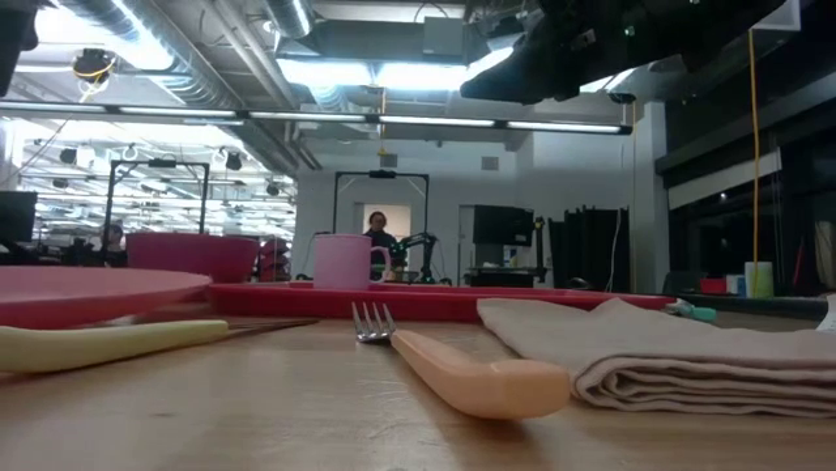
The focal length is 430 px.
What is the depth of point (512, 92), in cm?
35.4
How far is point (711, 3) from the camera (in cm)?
36.3
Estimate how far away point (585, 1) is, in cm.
27.3
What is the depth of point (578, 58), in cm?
34.3
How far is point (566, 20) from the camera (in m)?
0.35
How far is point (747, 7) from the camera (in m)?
0.35
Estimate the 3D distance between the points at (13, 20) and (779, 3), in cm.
48.2
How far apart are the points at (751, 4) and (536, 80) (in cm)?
18.6
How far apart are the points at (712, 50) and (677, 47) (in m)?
0.03
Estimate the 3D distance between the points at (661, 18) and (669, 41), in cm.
2.0
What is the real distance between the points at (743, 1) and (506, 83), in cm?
20.3
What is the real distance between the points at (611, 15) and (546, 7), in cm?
11.6
